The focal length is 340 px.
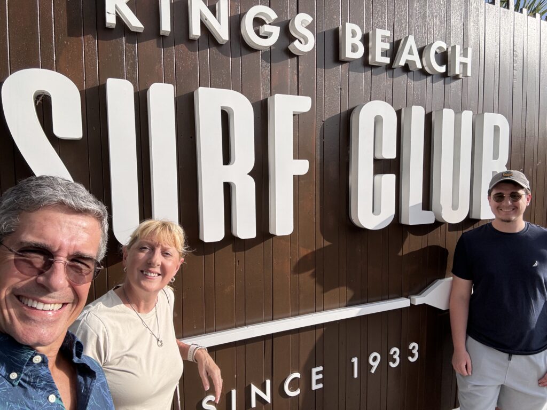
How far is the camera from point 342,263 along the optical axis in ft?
8.08

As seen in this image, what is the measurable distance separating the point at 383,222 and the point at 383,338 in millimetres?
963

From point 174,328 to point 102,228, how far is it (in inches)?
47.2

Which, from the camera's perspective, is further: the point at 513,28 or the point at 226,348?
the point at 513,28

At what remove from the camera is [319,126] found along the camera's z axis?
231 cm

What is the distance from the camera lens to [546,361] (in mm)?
2305

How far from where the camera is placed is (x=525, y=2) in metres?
4.98

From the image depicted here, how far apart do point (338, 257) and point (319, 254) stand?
0.53 ft

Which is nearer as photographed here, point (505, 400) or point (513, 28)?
point (505, 400)

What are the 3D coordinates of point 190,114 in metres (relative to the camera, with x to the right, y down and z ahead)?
(-0.48, -0.52, 1.96)

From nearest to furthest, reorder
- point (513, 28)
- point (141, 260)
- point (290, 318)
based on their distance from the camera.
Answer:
point (141, 260) < point (290, 318) < point (513, 28)

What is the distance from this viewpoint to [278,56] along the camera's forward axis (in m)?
2.17

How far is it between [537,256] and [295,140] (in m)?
1.76

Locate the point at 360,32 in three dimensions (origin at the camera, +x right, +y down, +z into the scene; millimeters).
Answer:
(591, -1177, 2332)

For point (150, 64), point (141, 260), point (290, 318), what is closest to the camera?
point (141, 260)

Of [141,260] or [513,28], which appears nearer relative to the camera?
[141,260]

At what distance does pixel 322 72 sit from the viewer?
2.30 metres

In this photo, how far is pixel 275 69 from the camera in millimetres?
2162

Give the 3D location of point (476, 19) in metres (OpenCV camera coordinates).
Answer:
(1.68, -1.54, 2.84)

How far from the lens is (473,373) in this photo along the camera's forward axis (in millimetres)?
2416

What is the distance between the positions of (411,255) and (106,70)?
2417mm

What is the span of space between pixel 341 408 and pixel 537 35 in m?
3.68

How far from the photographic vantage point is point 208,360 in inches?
68.3
